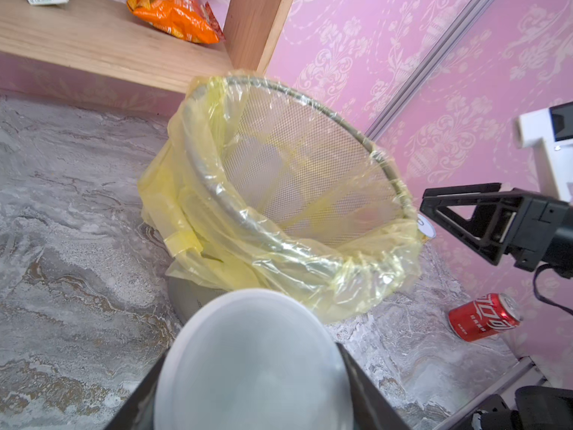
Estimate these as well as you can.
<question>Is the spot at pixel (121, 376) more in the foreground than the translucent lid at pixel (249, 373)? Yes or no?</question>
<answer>no</answer>
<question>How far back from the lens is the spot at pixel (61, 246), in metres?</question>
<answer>The depth is 0.323 metres.</answer>
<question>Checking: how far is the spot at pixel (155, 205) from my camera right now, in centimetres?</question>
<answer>Its depth is about 19.4 centimetres.</answer>
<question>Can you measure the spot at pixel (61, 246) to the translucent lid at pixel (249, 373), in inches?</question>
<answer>Straight line: 15.6 inches.</answer>
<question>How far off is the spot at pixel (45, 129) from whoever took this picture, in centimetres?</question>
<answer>It's 41.6 centimetres away.</answer>
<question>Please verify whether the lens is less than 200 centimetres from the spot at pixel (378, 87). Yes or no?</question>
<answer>yes</answer>
